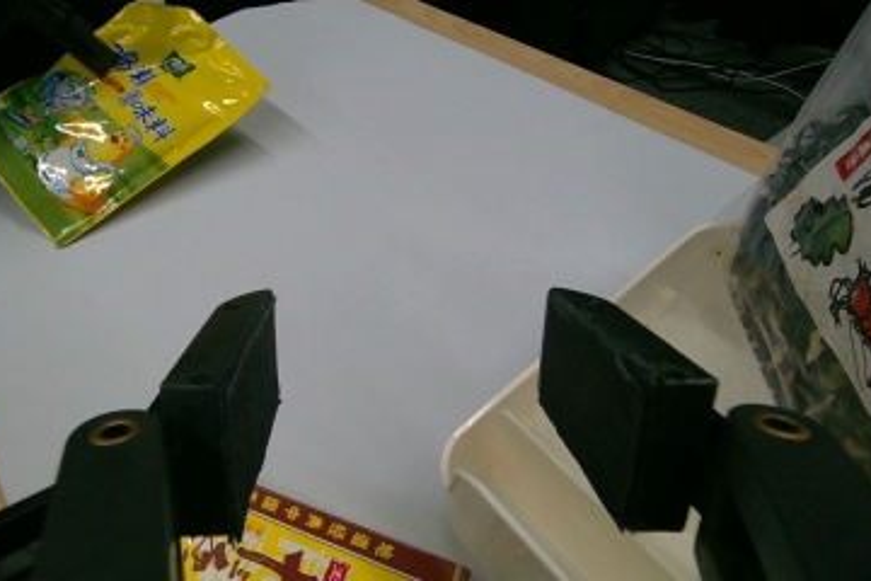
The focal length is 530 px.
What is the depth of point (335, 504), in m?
0.255
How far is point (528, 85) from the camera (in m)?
0.479
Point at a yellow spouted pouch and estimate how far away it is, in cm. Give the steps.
Location: (78, 136)
Edge pixels: (8, 187), (217, 34)
Size in pixels = √((217 - 8)² + (187 - 34)²) = 259 px
Actual size ≈ 20.6 cm
Depth = focal length · actual size / size in pixels = 530 · 20.6 / 259 = 42.2 cm
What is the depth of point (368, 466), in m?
0.266
